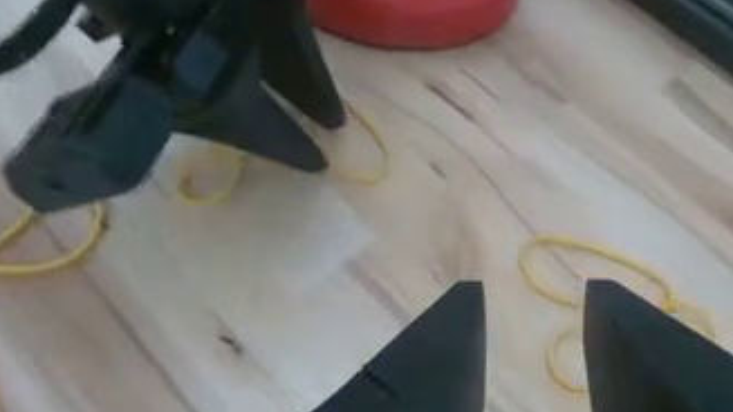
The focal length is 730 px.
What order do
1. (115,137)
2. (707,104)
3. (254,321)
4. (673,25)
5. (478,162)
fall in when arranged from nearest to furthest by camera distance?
(115,137) < (254,321) < (478,162) < (707,104) < (673,25)

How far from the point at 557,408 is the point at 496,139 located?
132 millimetres

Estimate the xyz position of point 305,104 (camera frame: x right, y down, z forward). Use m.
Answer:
(-0.026, -0.046, 0.331)

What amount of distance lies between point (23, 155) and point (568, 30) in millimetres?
282

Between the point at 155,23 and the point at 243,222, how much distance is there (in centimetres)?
8.9

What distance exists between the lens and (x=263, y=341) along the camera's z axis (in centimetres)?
28.3

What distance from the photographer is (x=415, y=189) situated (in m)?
0.327

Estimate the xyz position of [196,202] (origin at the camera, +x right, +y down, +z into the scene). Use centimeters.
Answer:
(-6.9, -0.2, 31.5)

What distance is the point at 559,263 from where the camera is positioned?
1.018ft

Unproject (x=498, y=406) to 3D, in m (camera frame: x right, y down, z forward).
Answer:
(0.050, 0.076, 0.273)

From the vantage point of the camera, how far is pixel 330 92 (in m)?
0.327

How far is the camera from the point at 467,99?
1.185 ft

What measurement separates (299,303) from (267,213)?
0.145 feet

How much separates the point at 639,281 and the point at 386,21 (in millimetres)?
175

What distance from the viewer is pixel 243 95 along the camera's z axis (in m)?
0.271

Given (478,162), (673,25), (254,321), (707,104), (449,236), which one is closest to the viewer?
(254,321)

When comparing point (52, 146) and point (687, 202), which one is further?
point (687, 202)

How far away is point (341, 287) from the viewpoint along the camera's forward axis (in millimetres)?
297

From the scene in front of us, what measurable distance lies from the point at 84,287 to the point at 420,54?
0.630 ft

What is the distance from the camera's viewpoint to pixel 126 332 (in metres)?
0.281

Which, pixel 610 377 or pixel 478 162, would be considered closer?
pixel 610 377

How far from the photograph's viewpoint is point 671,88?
378 mm
